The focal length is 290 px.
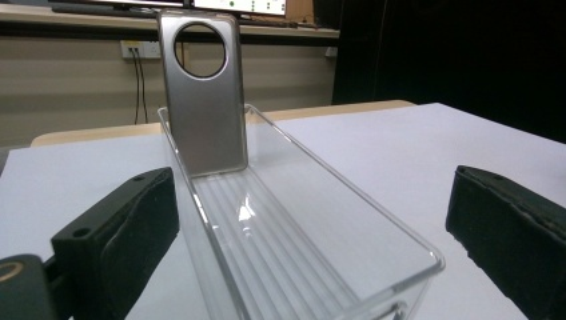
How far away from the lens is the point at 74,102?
1.229 metres

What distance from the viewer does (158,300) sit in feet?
0.605

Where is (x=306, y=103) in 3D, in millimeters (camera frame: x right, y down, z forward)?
(164, -402, 2051)

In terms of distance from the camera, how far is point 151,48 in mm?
1309

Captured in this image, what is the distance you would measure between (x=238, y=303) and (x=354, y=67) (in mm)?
1585

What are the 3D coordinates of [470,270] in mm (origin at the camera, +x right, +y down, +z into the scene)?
(151, 89, 232)

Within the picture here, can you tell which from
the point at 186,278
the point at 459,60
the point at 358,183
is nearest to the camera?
the point at 186,278

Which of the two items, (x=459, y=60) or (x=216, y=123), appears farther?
(x=459, y=60)

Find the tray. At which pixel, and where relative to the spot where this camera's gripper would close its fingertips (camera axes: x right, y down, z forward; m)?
(401, 256), offset (0.056, 0.047, 0.047)

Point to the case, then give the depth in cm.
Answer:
(203, 114), 30.0 cm

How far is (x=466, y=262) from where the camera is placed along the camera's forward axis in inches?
9.41

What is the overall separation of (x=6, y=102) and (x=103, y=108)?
319mm

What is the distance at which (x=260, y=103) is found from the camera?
1.833 m

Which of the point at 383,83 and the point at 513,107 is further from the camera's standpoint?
the point at 383,83

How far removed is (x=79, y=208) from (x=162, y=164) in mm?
98

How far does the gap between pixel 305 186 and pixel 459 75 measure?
137.9cm

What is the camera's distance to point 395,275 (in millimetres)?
167

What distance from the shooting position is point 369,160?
0.394 meters

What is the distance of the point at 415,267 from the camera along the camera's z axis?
152 mm
